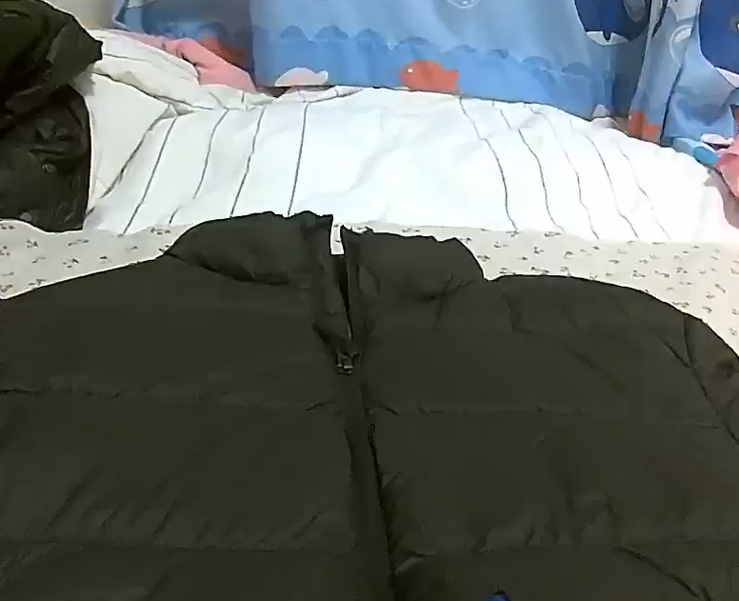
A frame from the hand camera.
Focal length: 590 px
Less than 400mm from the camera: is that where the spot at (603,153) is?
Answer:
Nope
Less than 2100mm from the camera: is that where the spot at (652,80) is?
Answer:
Yep
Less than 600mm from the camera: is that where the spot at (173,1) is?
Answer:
Nope
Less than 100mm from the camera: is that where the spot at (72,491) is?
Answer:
Nope
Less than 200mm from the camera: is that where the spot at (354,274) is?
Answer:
Nope
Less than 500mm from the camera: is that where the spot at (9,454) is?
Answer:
Yep
